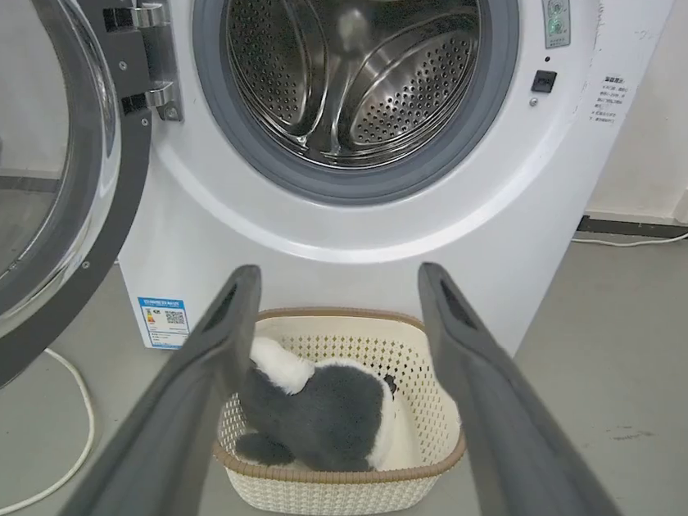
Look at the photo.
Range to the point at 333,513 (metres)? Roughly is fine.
0.47
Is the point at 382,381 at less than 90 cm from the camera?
Yes
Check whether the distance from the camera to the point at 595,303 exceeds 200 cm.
No
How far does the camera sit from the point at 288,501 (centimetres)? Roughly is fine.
44
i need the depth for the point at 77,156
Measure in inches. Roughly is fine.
13
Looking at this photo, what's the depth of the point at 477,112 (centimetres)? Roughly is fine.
45
